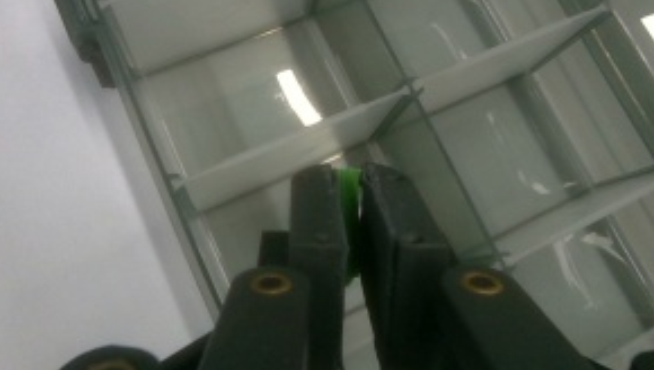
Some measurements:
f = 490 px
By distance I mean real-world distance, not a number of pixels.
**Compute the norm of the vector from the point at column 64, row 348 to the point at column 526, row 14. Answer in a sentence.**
In the real scene, the point at column 64, row 348 and the point at column 526, row 14 are separated by 0.187 m, point to point.

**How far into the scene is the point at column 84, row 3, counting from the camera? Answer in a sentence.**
The distance from the camera to the point at column 84, row 3 is 0.118 m.

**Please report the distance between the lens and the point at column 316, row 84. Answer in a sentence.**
The point at column 316, row 84 appears at a camera distance of 0.161 m.

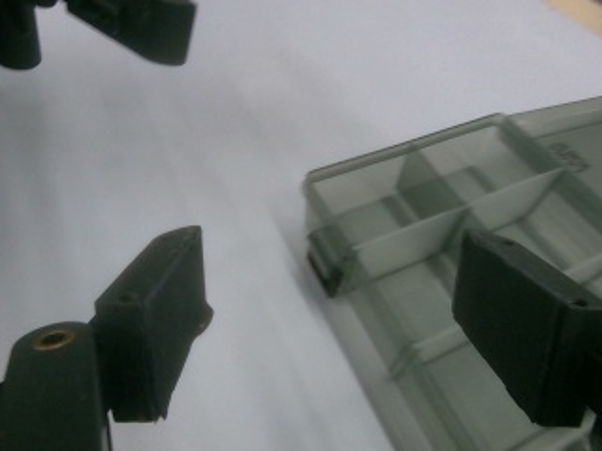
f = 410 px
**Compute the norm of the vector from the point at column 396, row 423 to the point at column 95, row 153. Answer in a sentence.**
In the real scene, the point at column 396, row 423 and the point at column 95, row 153 are separated by 0.238 m, point to point.

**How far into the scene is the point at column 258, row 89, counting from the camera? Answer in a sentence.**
The distance from the camera to the point at column 258, row 89 is 0.307 m.

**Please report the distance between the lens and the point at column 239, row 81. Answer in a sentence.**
The point at column 239, row 81 appears at a camera distance of 0.311 m.

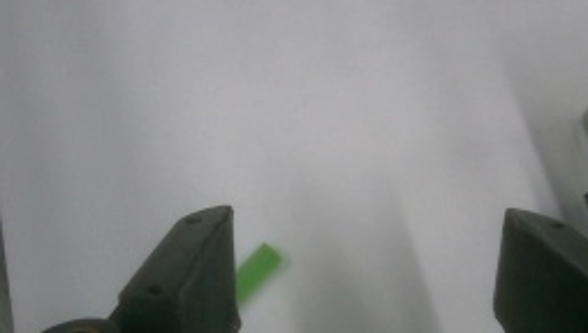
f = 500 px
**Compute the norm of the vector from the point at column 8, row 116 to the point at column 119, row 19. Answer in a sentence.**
In the real scene, the point at column 8, row 116 and the point at column 119, row 19 are separated by 0.043 m, point to point.

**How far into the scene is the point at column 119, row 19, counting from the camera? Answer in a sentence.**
The distance from the camera to the point at column 119, row 19 is 0.157 m.

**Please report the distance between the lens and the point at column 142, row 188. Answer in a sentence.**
The point at column 142, row 188 appears at a camera distance of 0.142 m.

